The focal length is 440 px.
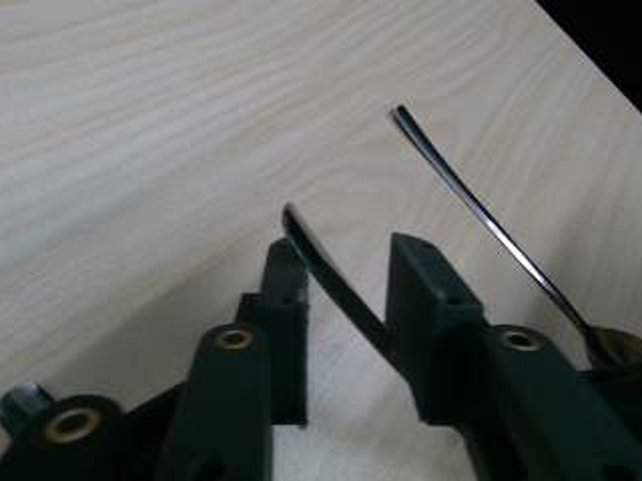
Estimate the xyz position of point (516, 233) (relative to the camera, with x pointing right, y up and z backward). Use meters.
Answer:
(0.093, 0.003, -0.209)

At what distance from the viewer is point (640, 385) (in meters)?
0.093

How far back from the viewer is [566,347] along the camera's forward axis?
0.620 ft

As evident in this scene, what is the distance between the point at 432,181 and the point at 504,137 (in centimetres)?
7.5

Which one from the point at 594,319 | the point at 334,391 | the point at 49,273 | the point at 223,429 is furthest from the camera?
the point at 594,319

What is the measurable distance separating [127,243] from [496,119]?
0.209 meters

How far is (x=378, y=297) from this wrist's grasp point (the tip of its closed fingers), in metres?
0.047

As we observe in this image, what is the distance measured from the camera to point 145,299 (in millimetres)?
118

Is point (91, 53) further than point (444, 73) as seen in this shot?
No

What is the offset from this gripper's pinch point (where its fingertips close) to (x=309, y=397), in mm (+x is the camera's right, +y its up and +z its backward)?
(-11, -40, -15)

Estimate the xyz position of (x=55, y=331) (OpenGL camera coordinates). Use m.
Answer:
(-0.065, -0.022, -0.104)

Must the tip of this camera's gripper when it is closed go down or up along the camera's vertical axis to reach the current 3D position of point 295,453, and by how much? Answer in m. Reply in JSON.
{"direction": "down", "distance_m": 0.052}

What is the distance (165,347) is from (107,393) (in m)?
0.017

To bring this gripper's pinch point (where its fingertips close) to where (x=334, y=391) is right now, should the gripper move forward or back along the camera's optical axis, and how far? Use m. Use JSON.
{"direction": "forward", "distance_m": 0.019}

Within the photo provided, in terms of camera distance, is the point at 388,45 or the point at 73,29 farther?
the point at 388,45

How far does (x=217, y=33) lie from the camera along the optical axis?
17.4cm

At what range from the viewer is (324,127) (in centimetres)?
17.9

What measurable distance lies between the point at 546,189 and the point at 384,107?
105 mm

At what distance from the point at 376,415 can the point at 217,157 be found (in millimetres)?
99

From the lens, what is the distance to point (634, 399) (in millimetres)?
92

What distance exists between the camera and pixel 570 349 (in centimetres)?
19.0

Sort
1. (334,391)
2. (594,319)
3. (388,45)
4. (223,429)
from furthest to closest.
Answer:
(388,45)
(594,319)
(334,391)
(223,429)

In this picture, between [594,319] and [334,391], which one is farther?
[594,319]

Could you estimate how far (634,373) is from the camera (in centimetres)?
9.7

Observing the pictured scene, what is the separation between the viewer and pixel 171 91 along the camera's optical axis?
0.496 ft

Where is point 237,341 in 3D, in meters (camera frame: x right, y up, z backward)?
(-0.013, -0.016, -0.068)

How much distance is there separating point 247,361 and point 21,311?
73 mm
